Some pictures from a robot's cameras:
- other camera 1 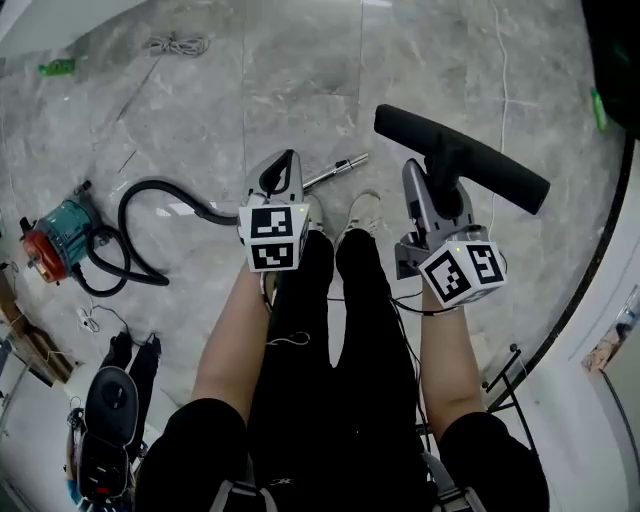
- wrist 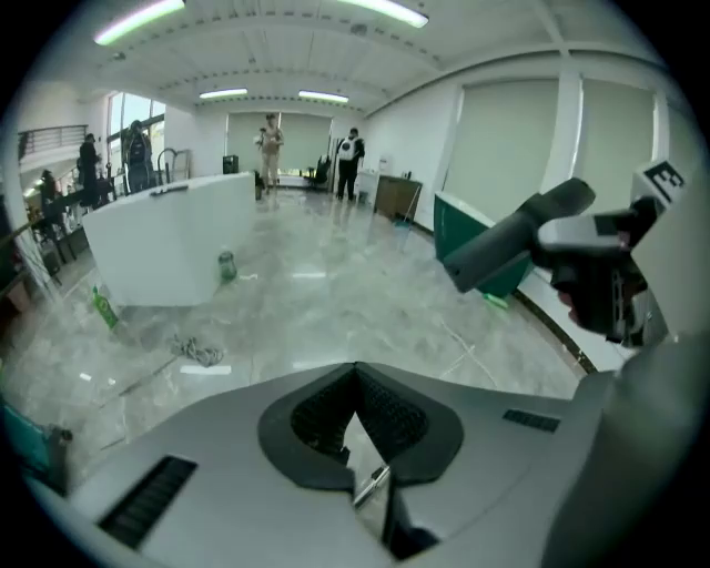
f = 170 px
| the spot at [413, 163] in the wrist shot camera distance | 2.96 m |
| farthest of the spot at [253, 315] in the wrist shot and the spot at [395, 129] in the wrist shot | The spot at [395, 129] in the wrist shot |
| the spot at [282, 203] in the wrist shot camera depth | 3.09 m |
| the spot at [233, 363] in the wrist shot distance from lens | 0.58 m |
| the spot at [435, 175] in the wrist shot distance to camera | 2.50 m |
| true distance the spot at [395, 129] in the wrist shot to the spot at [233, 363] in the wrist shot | 5.21 m |
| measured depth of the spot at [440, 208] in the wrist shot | 1.59 m |
